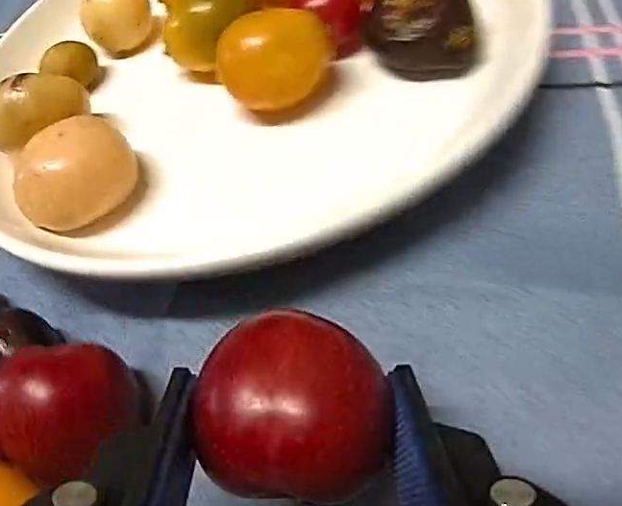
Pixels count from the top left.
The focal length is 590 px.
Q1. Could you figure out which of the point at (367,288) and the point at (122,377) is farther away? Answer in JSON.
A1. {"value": "point at (367,288)"}

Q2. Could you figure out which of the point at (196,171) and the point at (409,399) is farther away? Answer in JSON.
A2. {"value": "point at (196,171)"}

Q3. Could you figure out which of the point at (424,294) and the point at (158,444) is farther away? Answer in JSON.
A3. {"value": "point at (424,294)"}

